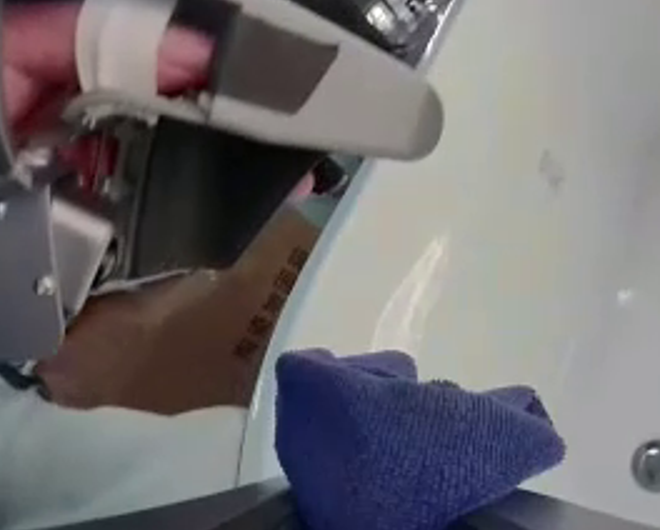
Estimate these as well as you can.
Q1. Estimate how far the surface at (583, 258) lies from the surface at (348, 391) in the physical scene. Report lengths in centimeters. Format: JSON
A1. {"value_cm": 57.7}

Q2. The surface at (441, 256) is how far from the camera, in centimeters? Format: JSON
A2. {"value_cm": 40.3}

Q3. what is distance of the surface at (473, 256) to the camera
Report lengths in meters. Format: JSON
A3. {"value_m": 0.423}

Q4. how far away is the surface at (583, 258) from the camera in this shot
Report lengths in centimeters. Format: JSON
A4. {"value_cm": 51.1}

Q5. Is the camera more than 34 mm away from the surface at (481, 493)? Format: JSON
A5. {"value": true}

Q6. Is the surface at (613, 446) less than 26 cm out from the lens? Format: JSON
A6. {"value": false}

